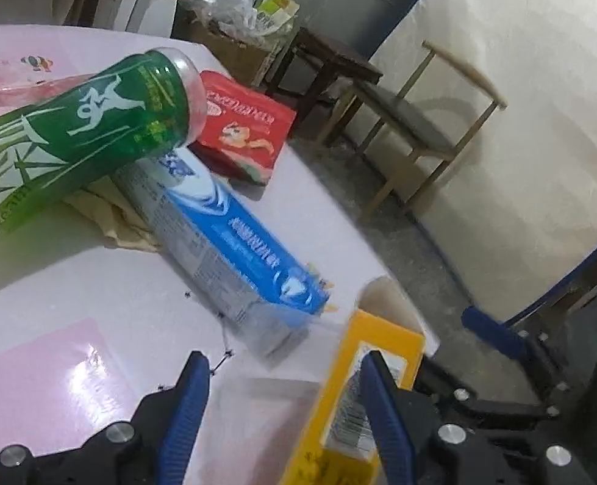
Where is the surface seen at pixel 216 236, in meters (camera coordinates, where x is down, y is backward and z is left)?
(-0.004, -0.223, 0.049)

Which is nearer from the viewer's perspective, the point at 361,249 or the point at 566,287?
the point at 361,249

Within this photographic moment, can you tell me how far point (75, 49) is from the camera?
1.242 feet

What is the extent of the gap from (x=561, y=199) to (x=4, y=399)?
164.0cm

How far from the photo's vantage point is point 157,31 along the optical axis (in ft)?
4.84

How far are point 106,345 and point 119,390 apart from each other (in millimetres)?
25

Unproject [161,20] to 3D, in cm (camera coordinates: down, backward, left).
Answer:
(-105.3, -146.2, 61.9)

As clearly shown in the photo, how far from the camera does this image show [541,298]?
4.240ft

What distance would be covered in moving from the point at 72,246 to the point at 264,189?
182mm

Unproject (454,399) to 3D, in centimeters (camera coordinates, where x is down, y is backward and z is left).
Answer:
(6.8, -14.7, -7.0)

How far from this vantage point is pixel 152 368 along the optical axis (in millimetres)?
177

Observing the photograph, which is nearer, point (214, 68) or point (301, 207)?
point (301, 207)

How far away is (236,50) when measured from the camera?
1.46 meters

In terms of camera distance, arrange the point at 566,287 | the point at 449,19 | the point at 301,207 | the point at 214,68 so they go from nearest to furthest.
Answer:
the point at 301,207 < the point at 214,68 < the point at 566,287 < the point at 449,19

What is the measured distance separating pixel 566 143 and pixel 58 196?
164.1 cm

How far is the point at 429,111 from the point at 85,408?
5.984 feet

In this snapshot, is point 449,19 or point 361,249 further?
point 449,19

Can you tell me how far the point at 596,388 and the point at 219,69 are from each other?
1.908ft

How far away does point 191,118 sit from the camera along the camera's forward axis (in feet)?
0.69

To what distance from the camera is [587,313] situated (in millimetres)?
2671

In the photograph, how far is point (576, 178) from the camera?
3.885 feet

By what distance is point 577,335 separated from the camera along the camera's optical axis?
7.102 ft

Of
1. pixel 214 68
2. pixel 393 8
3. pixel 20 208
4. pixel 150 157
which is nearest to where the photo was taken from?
pixel 20 208
